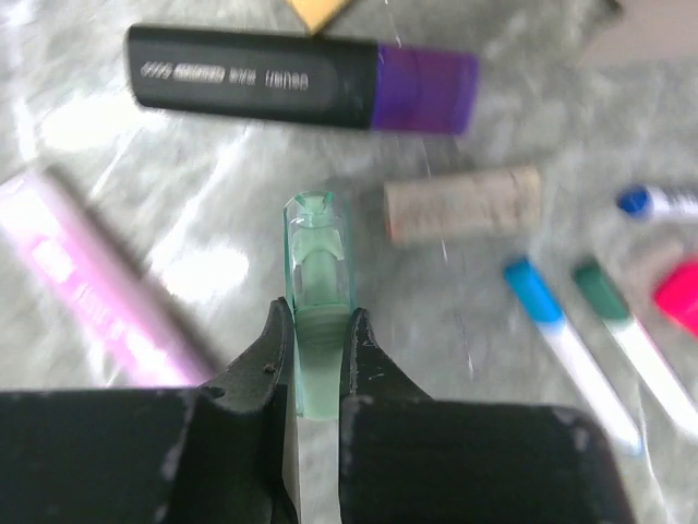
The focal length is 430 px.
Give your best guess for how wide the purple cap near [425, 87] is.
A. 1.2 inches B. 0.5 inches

A

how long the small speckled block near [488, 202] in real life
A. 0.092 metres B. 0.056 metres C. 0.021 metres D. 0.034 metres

B

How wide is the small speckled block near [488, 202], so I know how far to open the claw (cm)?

2.1 centimetres

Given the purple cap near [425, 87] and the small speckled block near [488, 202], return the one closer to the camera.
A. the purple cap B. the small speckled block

A

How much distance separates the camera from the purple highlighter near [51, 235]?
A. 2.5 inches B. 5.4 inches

B

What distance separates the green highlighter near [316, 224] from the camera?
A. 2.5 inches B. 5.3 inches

B

